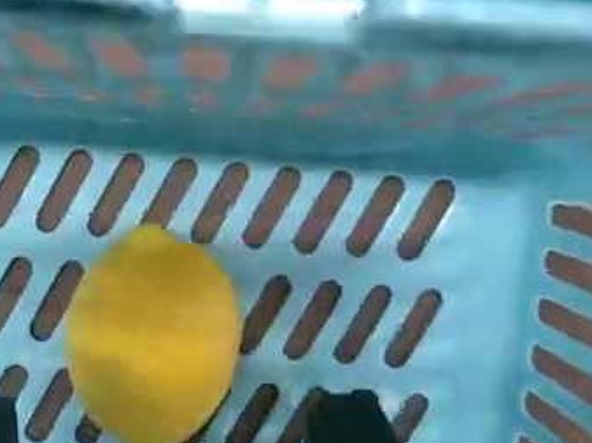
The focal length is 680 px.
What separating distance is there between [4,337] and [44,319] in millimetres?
19

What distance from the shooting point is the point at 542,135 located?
25.0 cm

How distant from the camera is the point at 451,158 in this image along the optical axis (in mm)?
292

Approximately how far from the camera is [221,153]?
11.03 inches

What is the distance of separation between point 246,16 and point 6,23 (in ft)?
0.146

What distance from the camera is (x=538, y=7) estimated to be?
0.111m

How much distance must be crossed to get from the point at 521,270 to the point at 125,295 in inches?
6.50

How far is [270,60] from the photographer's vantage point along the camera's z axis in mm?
142

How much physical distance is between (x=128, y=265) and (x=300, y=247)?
82 mm

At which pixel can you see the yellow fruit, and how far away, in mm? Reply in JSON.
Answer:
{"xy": [151, 337], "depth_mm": 232}

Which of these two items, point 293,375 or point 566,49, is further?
point 293,375

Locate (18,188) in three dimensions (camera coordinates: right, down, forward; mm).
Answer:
(-116, -14, 270)

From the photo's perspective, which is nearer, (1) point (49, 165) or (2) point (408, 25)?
(2) point (408, 25)

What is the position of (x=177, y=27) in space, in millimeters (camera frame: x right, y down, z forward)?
(-21, -34, 115)

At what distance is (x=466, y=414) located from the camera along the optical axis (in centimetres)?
31.0

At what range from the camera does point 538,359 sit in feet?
0.929

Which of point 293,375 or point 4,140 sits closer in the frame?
point 4,140

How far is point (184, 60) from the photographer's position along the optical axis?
0.148 meters
